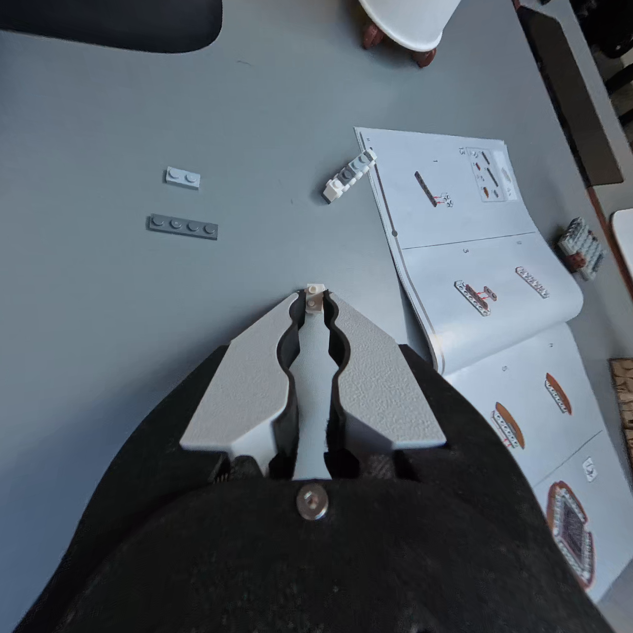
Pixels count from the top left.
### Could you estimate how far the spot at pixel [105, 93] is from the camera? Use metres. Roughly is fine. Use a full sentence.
The z-distance from the camera to the spot at pixel [105, 93] is 0.14 m.

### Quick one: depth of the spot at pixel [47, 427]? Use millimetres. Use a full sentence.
The range from the camera to the spot at pixel [47, 427] is 109 mm.

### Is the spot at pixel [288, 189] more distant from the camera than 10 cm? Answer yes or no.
Yes.

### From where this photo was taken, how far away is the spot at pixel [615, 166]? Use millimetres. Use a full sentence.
In this image, the depth of the spot at pixel [615, 166] is roughly 362 mm.

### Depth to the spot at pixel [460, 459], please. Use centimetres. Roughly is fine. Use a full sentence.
The spot at pixel [460, 459] appears at a camera distance of 6 cm.

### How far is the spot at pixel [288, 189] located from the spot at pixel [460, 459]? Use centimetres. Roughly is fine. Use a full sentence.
In the real scene, the spot at pixel [288, 189] and the spot at pixel [460, 459] are separated by 17 cm, point to point.

